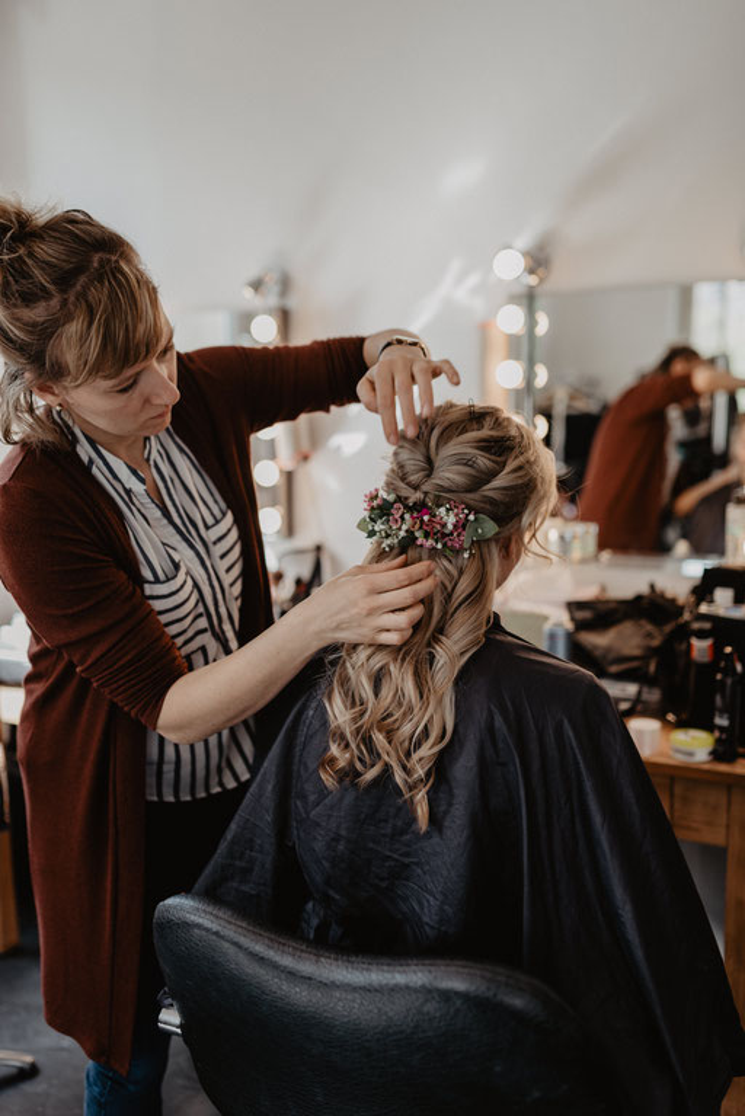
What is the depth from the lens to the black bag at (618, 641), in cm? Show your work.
Edges: (568, 616), (683, 616)
Real size across the line of sight ≈ 22.7 cm
Size in pixels = 683 - 568 = 115 px
Focal length ≈ 880 px
Distance = focal length * real size / size in pixels = 880 * 22.7 / 115 = 173.7 cm
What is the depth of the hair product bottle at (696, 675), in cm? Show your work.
Edges: (706, 620), (696, 728)
Real size across the line of sight ≈ 19.4 cm
Size in pixels = sqrt((706 - 696)^2 + (728 - 620)^2) = 108 px
Distance = focal length * real size / size in pixels = 880 * 19.4 / 108 = 158.1 cm
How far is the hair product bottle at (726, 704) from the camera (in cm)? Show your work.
Edges: (730, 646), (725, 763)
Real size across the line of sight ≈ 19.6 cm
Size in pixels = sqrt((730 - 725)^2 + (763 - 646)^2) = 117 px
Distance = focal length * real size / size in pixels = 880 * 19.6 / 117 = 147.4 cm
